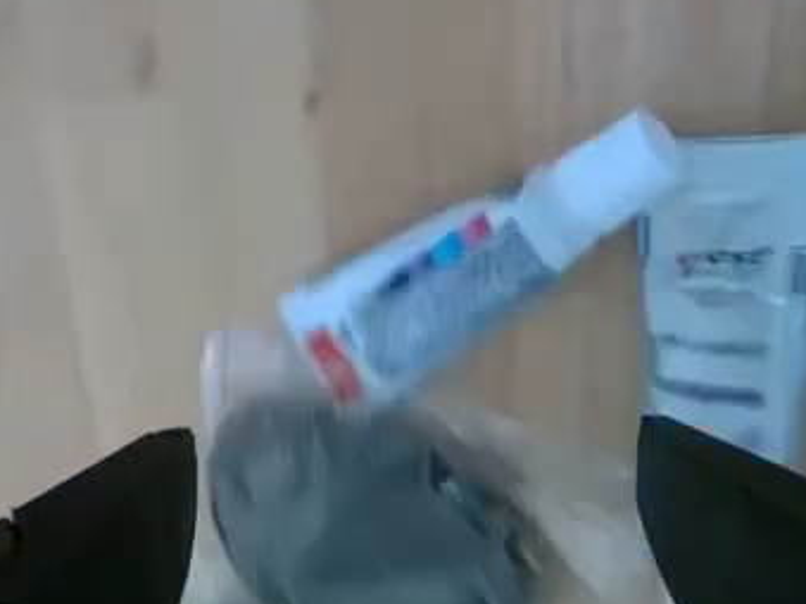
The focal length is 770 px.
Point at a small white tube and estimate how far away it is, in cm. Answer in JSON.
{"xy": [488, 265], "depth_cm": 15.4}
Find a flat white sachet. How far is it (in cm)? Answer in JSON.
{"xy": [740, 303], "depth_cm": 13.3}
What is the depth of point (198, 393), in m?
0.227
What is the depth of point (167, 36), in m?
0.193
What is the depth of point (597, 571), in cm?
17.7
